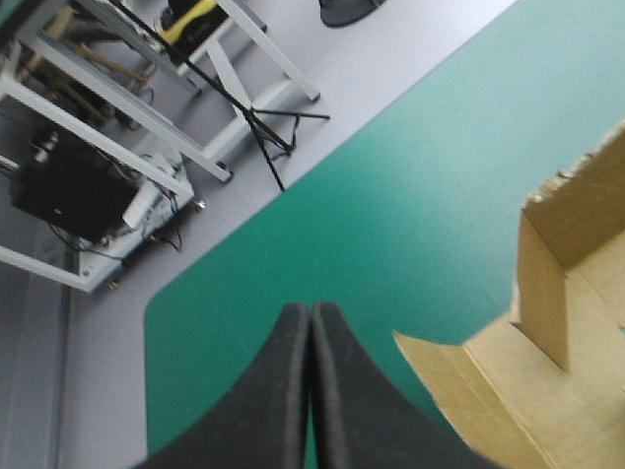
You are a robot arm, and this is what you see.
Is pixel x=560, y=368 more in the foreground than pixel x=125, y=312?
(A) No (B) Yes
(B) Yes
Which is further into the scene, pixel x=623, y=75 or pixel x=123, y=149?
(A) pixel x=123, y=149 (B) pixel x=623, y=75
(A) pixel x=123, y=149
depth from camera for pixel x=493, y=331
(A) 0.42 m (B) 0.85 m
(A) 0.42 m
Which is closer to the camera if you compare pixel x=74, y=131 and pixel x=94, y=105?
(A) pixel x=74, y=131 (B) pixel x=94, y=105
(A) pixel x=74, y=131
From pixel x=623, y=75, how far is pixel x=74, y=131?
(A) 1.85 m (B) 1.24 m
(A) 1.85 m
